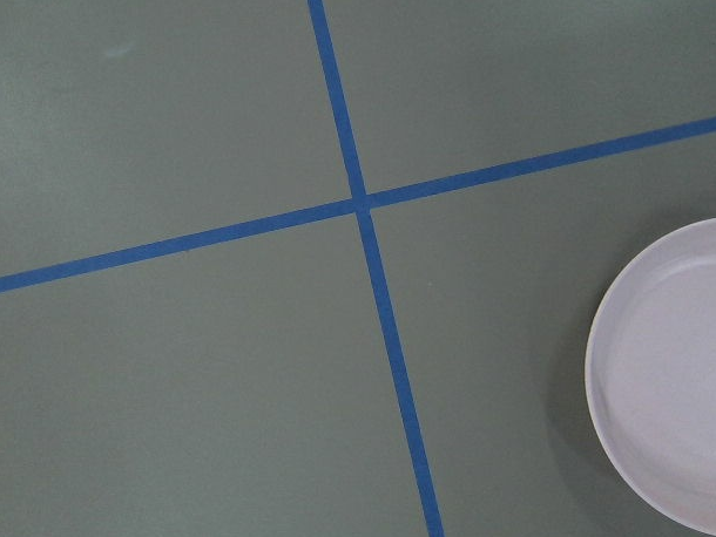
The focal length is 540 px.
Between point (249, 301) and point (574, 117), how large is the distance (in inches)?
10.18

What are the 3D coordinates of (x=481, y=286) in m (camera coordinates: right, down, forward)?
(0.085, 0.012, 0.374)

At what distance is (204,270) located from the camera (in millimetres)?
378

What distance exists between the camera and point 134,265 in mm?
379

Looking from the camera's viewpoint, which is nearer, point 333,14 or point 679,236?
point 679,236

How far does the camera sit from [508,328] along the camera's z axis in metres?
0.373

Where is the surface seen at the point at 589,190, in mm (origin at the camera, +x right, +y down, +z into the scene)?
(159, -54, 377)

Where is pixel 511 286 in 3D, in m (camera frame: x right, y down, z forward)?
(0.105, 0.012, 0.374)

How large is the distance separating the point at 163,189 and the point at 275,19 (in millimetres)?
144

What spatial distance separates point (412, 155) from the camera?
0.380 meters

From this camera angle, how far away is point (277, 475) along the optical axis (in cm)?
37.0

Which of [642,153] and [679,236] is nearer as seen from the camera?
[679,236]

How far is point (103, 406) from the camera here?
1.227 ft

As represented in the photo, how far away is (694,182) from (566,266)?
0.106 meters

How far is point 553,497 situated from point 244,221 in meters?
0.282

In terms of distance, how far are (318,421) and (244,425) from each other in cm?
5.1

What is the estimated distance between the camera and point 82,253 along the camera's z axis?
0.380 metres

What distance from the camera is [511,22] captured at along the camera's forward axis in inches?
15.09

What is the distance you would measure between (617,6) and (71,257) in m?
0.421

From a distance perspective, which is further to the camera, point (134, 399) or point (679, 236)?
point (134, 399)

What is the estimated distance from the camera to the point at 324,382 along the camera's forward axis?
373mm
